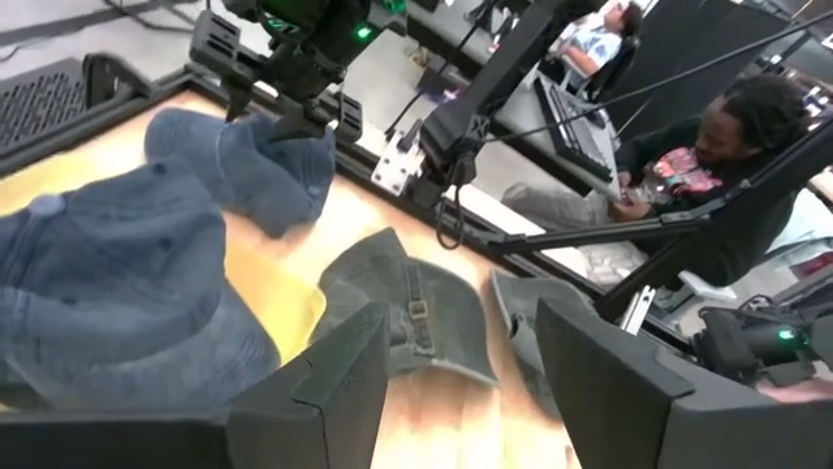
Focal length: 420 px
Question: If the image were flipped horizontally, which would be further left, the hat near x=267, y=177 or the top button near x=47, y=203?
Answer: the hat

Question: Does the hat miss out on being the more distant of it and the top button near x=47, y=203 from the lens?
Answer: no

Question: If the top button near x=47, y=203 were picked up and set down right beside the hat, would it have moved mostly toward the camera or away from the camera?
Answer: away from the camera

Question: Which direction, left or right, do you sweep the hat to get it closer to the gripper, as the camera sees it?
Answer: right

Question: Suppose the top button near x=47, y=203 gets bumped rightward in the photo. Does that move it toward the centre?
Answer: yes

